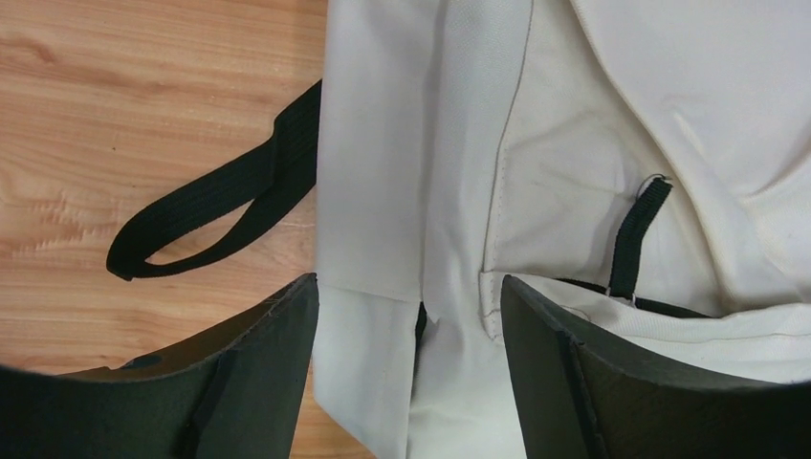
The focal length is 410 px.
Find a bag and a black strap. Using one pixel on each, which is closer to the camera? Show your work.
Bag: at (564, 139), depth ≈ 21.0 cm
Black strap: at (269, 177), depth ≈ 23.5 cm
Depths: 21.0 < 23.5
Closer: bag
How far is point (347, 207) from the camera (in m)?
0.209
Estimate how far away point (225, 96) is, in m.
0.225
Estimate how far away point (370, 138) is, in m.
0.202
